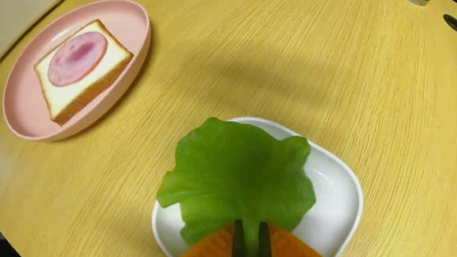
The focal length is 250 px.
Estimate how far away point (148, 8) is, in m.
0.292
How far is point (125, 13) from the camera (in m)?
0.253
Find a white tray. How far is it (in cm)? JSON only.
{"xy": [341, 198], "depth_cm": 18.3}
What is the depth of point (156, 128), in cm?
21.7
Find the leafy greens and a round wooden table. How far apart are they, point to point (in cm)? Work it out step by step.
Leafy greens: pixel (236, 177), depth ≈ 16.8 cm
Round wooden table: pixel (294, 59), depth ≈ 24.8 cm
Difference in the image plane ≈ 13.2 cm
Depth difference = 24.8 − 16.8 = 8.0 cm
Total distance = √(difference in the image plane² + depth difference²) = √(13.2² + 8.0²) = 15.4 cm
